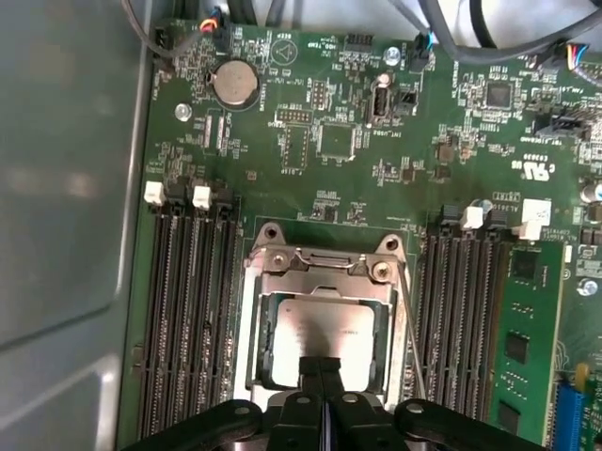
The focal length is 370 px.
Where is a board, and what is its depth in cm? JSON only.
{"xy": [341, 180], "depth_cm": 17.3}
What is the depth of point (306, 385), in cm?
12.9
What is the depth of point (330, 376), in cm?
13.8
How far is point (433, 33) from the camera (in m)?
0.15
